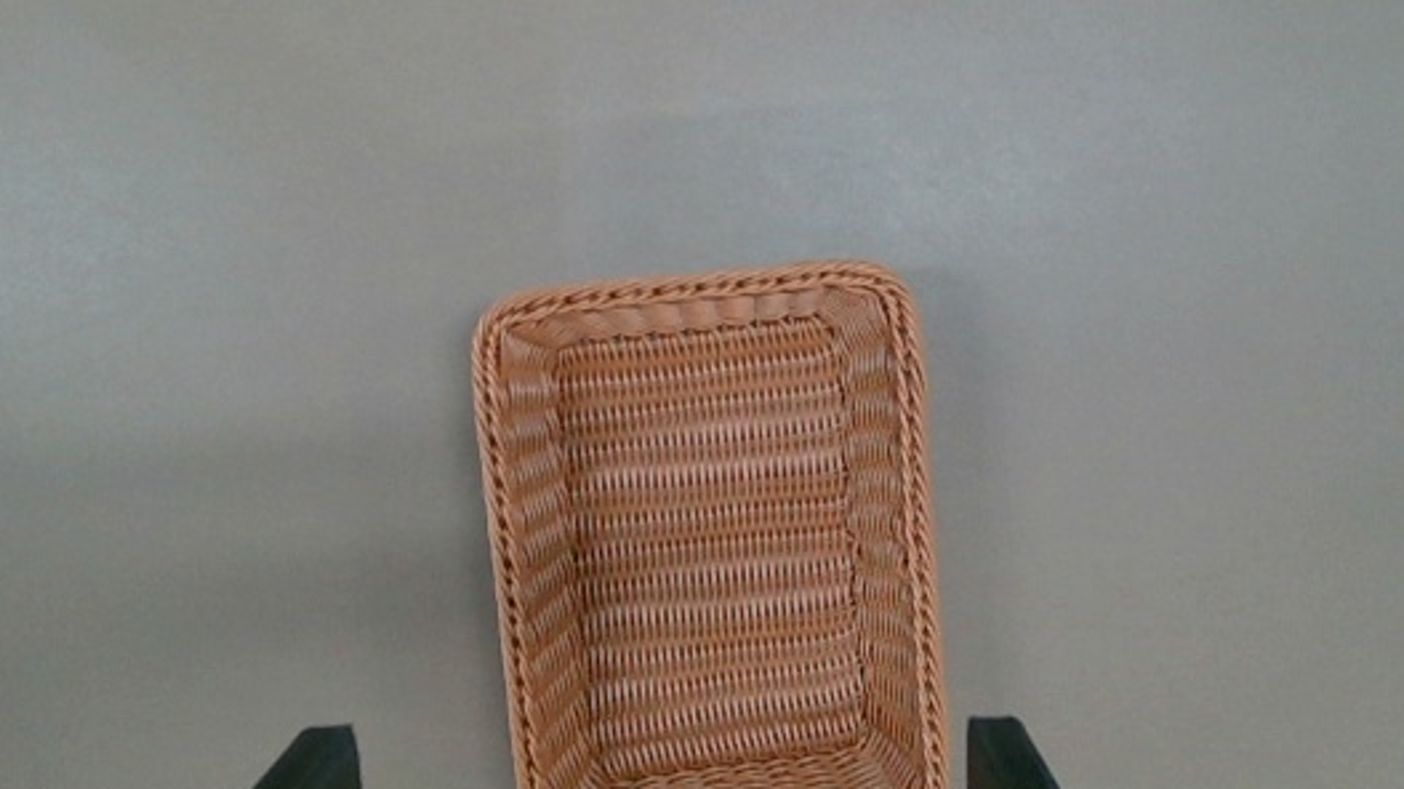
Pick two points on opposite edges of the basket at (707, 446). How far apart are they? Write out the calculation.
Physical size ≈ 24.2 cm
Edge pixels: (498, 592), (930, 552)
Size in the image = √((930 - 498)² + (592 - 552)²) = 434 px
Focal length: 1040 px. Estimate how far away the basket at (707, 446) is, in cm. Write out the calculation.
Distance = focal length × physical size / size in the image = 1040 × 24.2 / 434 = 58.0 cm
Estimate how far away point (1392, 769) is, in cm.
65.1
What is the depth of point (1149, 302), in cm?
62.4
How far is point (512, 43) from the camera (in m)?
0.607
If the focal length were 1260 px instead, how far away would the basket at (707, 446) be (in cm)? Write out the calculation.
Distance = focal length × physical size / size in the image = 1260 × 24.2 / 434 = 70.3 cm
